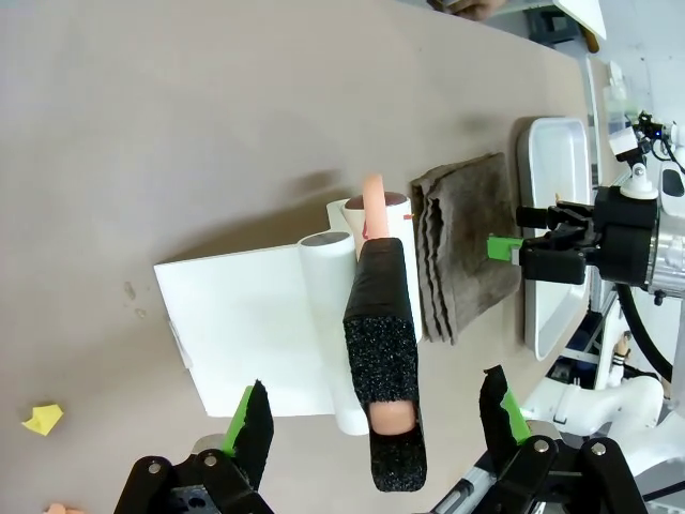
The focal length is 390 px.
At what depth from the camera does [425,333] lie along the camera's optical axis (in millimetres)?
373

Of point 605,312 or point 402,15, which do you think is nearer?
point 402,15

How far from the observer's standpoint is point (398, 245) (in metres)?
0.17

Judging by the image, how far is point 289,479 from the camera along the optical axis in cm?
28.4

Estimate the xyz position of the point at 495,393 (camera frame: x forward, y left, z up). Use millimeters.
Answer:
(118, -48, -38)

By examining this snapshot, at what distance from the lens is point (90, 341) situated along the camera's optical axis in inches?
6.86

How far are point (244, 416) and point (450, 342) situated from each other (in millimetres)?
325

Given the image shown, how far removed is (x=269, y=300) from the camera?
192 millimetres

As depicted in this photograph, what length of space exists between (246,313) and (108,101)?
0.14 m

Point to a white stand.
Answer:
[247, 322]

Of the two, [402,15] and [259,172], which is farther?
[402,15]

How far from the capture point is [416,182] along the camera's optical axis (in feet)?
1.06

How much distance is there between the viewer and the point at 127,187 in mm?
177

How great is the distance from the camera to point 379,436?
129mm

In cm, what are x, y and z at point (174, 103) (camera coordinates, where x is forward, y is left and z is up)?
(18.5, 9.7, 9.7)

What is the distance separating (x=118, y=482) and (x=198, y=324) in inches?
4.76

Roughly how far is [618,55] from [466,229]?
3.58 meters

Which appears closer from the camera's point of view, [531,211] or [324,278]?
[324,278]
